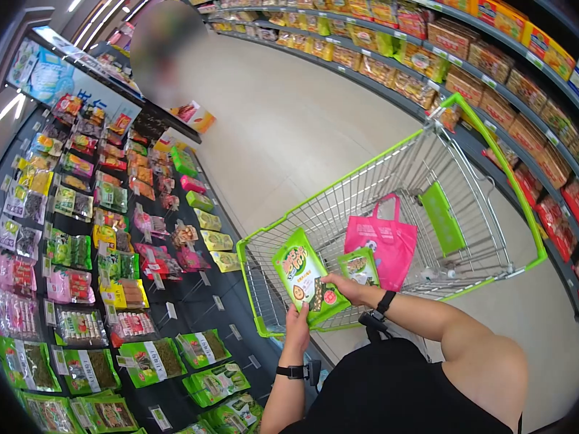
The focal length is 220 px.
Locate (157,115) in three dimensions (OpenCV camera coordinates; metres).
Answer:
(-1.382, -1.028, 1.837)

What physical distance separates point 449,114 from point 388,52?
0.561 meters

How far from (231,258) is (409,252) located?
1.145 meters

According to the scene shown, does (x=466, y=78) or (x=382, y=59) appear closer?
(x=466, y=78)

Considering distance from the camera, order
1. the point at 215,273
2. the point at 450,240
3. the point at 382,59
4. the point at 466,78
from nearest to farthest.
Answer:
the point at 450,240 → the point at 466,78 → the point at 382,59 → the point at 215,273

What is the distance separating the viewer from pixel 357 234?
101.1 cm

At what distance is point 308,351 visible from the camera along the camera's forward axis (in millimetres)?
1220

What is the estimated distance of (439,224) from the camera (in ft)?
2.285

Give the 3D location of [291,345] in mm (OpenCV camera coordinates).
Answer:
(1, 310, 470)

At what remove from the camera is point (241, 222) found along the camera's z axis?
5.877 ft

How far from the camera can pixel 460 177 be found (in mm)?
543

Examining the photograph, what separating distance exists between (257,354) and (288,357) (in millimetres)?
988

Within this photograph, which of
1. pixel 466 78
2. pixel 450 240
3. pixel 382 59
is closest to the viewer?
pixel 450 240

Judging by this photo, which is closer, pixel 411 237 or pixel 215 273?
pixel 411 237

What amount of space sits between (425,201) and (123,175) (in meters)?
1.919

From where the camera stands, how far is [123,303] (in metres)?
0.699

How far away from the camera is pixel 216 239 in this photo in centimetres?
155.2

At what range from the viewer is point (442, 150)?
57.9cm

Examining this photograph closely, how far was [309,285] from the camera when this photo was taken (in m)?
0.549

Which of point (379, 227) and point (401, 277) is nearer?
point (401, 277)

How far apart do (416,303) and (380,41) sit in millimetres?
1410

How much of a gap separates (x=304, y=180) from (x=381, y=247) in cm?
108.1

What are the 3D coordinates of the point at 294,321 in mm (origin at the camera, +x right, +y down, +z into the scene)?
(11, 257, 505)
